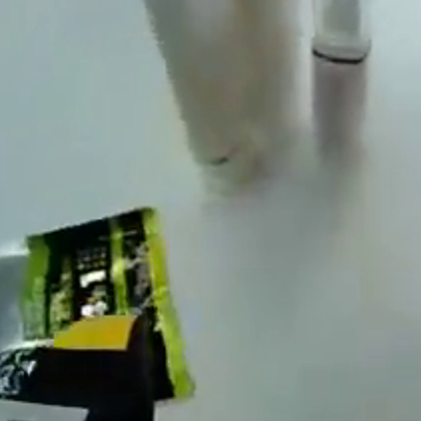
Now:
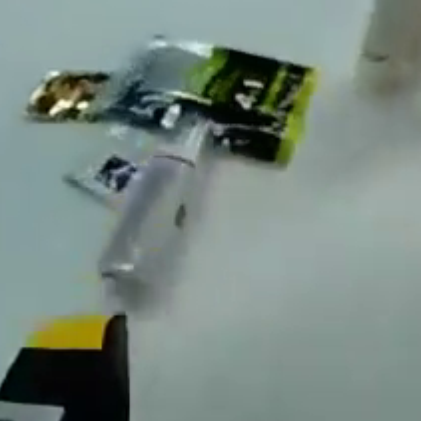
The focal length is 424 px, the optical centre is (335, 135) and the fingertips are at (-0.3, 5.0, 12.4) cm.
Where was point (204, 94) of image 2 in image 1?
[49, 331]
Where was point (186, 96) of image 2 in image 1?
[33, 345]
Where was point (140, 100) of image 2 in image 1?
out of view
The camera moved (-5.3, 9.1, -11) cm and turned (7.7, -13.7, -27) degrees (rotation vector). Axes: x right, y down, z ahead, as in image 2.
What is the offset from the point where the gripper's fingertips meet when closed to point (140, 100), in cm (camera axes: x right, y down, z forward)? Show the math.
Same point in image 1: out of view, so can't triangulate
Estimated depth ≈ 29.9 cm
Right of the camera ≈ -14.9 cm
Down from the camera ≈ -2.6 cm
From the fingertips = (right, down, depth) - fingertips = (-14.9, -2.6, 29.9) - (-0.3, 5.0, 12.4) = (-14.6, -7.6, 17.5) cm
Is that point where the fingertips would close? no
